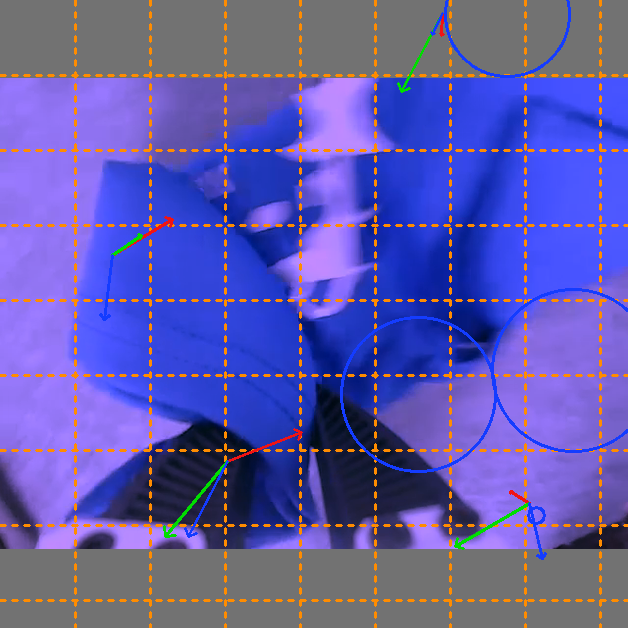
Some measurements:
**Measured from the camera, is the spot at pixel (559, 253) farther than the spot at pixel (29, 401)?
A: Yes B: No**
B

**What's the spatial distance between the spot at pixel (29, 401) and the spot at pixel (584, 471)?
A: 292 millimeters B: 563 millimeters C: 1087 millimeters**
A

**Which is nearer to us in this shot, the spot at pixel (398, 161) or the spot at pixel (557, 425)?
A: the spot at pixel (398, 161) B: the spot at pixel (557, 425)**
A

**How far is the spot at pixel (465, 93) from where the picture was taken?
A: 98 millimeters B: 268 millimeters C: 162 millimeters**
C

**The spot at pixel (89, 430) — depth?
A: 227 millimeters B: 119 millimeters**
A

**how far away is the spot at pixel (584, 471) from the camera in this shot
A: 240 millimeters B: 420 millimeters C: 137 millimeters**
A

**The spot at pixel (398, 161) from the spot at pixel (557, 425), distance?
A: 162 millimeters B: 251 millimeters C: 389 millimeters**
A

